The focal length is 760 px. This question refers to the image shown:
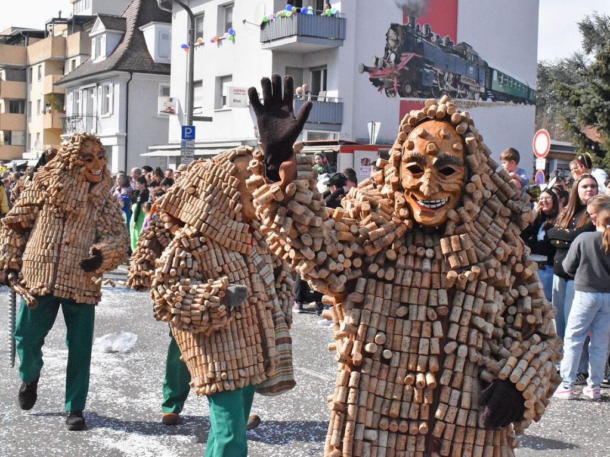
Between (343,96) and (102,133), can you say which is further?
(102,133)

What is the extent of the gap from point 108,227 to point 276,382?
2.34m

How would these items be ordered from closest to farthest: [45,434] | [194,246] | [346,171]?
[194,246] < [45,434] < [346,171]

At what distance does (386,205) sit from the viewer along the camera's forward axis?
298 centimetres

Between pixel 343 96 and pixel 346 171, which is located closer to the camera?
pixel 346 171

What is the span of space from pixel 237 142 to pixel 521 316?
79.6 feet

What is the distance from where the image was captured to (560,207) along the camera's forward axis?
833 cm

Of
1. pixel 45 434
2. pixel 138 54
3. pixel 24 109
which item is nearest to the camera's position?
pixel 45 434

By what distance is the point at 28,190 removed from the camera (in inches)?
235

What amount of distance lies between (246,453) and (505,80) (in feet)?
88.5

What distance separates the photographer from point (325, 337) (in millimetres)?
9031

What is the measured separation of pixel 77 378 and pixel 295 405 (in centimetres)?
176

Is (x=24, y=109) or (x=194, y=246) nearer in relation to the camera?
(x=194, y=246)

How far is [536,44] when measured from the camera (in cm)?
2977

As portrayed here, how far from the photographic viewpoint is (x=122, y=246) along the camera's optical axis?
590 centimetres

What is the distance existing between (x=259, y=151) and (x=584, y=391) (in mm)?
4931

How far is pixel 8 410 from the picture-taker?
19.7ft

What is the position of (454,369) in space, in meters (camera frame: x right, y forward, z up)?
(0.56, 2.85, -0.53)

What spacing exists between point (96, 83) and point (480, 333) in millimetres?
36471

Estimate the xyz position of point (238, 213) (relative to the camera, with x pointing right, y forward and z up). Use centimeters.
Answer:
(-38, 427, 9)

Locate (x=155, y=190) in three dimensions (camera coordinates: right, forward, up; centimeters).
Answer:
(-222, 1127, 56)

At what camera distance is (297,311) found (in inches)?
431

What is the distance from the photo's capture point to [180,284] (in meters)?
4.04
